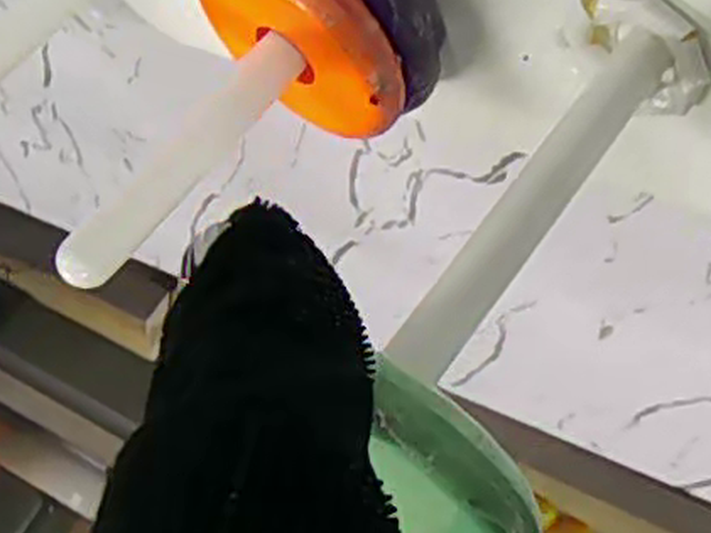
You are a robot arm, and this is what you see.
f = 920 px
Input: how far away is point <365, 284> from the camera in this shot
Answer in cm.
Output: Around 46.4 centimeters.
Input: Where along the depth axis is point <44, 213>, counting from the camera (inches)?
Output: Around 30.9 inches.
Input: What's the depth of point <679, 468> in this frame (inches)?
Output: Around 15.2 inches.
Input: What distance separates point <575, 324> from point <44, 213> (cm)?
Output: Around 53.9 centimeters.
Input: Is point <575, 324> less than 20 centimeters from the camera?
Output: No.
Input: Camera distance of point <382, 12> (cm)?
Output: Around 18.9 centimeters.
